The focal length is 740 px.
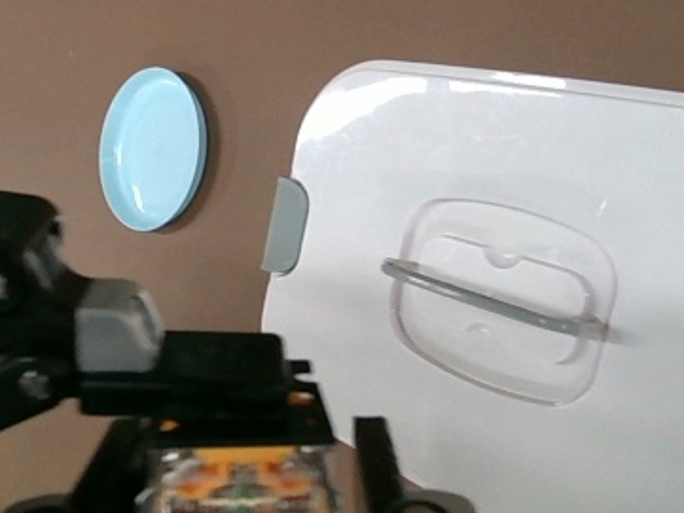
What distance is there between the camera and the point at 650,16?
0.489m

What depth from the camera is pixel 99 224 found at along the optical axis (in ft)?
2.849

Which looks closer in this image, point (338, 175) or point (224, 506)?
point (224, 506)

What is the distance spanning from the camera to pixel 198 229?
76.1 cm

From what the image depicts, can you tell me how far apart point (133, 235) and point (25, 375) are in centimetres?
71.0

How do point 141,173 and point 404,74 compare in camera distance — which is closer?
point 404,74

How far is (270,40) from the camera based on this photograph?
0.700m

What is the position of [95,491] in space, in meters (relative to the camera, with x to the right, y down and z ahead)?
(-0.043, 0.041, 0.129)

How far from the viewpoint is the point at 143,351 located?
0.146m

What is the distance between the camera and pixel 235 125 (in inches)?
28.67

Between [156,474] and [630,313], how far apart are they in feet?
0.896

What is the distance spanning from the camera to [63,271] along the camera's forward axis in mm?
151

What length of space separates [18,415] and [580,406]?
0.963ft

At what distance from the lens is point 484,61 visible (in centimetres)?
56.4

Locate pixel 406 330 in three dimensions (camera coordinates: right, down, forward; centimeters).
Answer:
(3.7, 4.2, 43.4)

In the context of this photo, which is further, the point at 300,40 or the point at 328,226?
the point at 300,40

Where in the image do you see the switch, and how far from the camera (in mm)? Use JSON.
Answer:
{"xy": [243, 496], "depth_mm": 147}

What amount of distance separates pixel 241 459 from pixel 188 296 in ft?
2.096
